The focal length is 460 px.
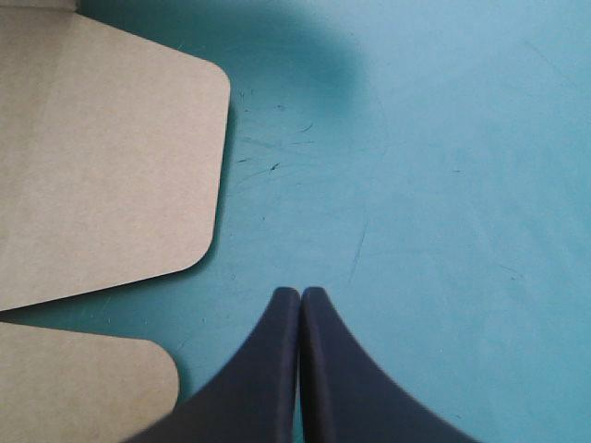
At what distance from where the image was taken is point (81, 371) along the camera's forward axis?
0.199 metres

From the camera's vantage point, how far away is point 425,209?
238mm

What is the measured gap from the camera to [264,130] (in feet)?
0.849

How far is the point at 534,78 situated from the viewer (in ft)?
0.906

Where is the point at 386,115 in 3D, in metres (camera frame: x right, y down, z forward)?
(0.053, -0.049, 0.264)

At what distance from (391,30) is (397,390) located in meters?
0.261

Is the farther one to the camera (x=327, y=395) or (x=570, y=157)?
(x=570, y=157)

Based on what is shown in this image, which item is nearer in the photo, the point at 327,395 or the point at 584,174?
the point at 327,395

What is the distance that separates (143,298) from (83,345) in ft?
0.103

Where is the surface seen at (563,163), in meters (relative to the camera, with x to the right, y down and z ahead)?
(0.147, -0.020, 0.252)

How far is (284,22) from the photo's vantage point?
29.3 centimetres

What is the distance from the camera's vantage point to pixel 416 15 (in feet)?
0.973

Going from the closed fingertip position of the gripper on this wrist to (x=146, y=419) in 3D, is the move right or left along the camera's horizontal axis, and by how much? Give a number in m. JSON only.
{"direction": "left", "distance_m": 0.063}

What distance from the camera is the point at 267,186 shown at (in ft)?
0.796

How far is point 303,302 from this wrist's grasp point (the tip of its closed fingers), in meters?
0.017

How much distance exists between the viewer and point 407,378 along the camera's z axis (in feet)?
0.670

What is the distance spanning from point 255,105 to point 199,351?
13.8 cm

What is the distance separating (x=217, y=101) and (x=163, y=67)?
4.1 cm

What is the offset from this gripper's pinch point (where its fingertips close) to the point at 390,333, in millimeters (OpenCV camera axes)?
(43, 30, 90)

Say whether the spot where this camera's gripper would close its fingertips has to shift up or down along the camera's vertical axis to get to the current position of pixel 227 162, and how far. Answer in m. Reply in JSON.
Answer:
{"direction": "up", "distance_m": 0.052}

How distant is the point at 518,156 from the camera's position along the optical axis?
0.253m

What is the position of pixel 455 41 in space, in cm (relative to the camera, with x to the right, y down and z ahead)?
(10.1, -10.0, 28.8)

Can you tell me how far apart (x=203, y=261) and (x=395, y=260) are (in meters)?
0.095

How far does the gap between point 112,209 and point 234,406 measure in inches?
7.33
